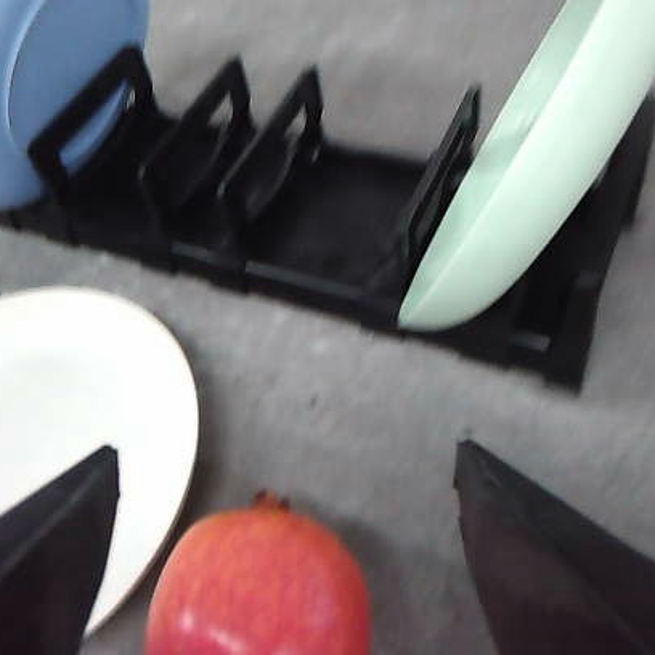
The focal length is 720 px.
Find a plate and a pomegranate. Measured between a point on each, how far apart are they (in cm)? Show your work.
Plate: pixel (34, 379), depth ≈ 39.1 cm
Pomegranate: pixel (262, 599), depth ≈ 22.6 cm
Difference in the image plane ≈ 13.7 cm
Depth difference = 39.1 - 22.6 = 16.5 cm
Distance = sqrt(difference in the image plane^2 + depth difference^2) = sqrt(13.7^2 + 16.5^2) = 21.4 cm
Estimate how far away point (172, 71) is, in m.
0.555
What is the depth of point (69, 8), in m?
0.378
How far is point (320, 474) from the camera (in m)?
0.327
